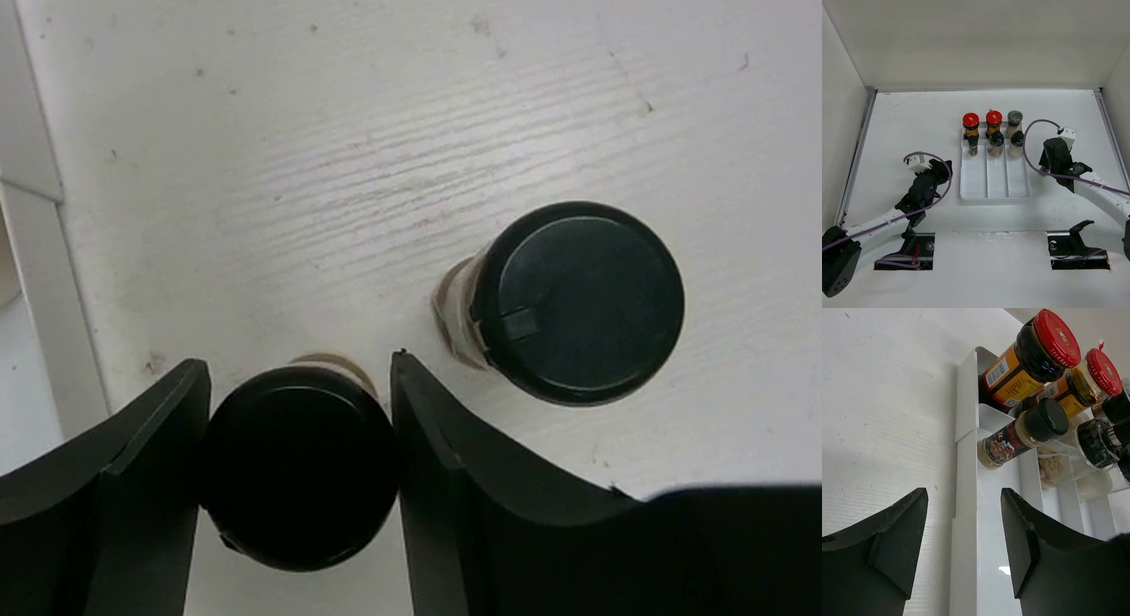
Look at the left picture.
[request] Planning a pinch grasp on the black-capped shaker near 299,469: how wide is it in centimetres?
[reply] The span of the black-capped shaker near 299,469 from edge to edge is 3.9 cm.
